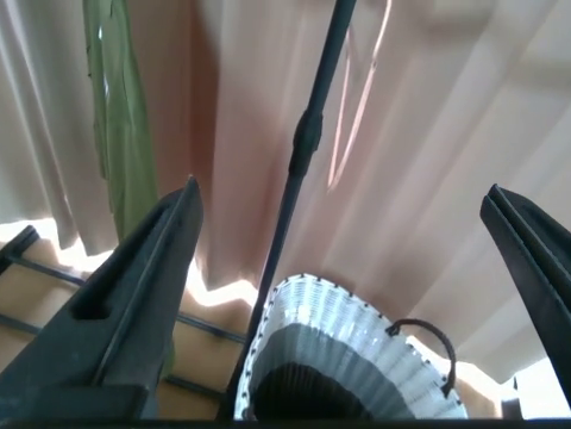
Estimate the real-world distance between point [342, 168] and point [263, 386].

approx 0.552 m

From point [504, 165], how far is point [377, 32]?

The distance is about 0.339 m.

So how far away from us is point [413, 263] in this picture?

Close to 0.911 m.

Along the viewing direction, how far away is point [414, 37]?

About 0.527 m.

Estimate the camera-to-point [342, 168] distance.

0.728 m or so.

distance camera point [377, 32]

Close to 0.530 m.

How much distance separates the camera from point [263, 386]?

The camera is 0.914 m from point [263, 386].

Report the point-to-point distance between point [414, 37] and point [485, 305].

Close to 0.734 m.

